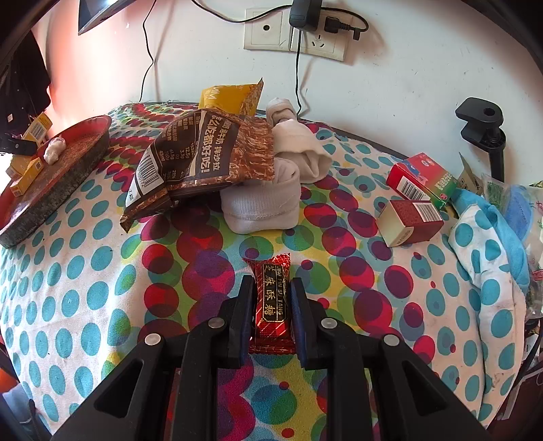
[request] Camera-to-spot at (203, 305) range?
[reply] approximately 12.0 cm
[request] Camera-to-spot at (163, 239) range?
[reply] approximately 14.4 cm
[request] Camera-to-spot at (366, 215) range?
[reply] approximately 17.7 cm
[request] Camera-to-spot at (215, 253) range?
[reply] approximately 14.4 cm
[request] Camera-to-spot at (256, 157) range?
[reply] approximately 12.1 cm
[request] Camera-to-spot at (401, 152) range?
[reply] approximately 28.8 cm
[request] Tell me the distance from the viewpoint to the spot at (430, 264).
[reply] approximately 14.6 cm
